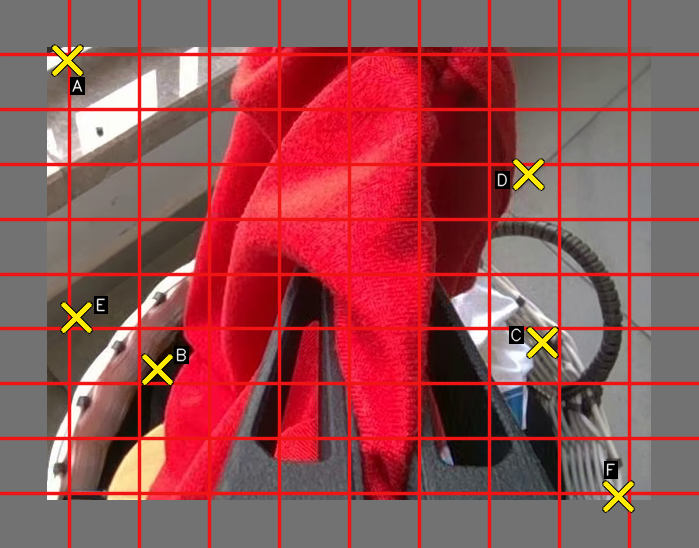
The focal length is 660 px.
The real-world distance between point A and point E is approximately 30.8 cm.
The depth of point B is 44.7 cm.
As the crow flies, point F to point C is 10.7 cm.
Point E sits 74.3 cm from the camera.
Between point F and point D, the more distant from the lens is point D.
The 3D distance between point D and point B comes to 72.2 cm.
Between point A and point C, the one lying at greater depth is point A.
